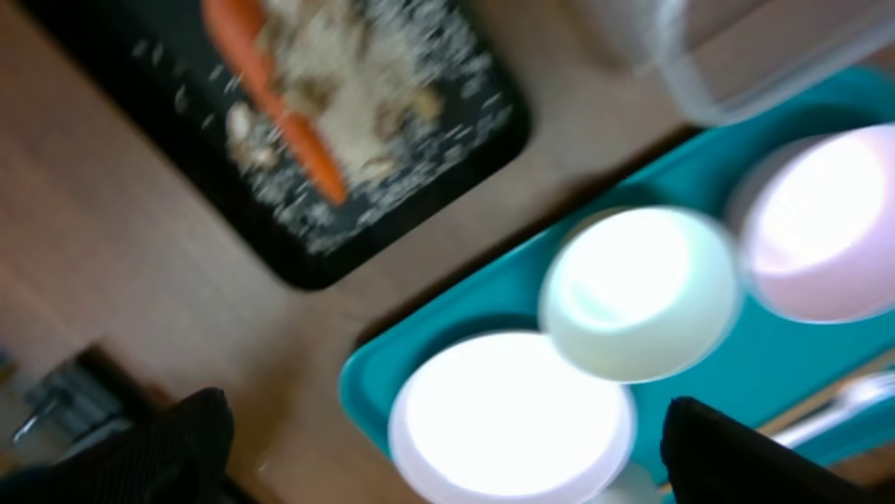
- the small white bowl at (641,294) distance along gripper axis: 20.6 cm
- required fingertip move to reach the carrot: left: 11.3 cm, up: 7.6 cm, forward: 19.5 cm
- the small white bowl at (641,294) L-R distance from jaws: right: 13.7 cm
- the black tray at (101,28) horizontal offset from tool tip: left: 20.2 cm
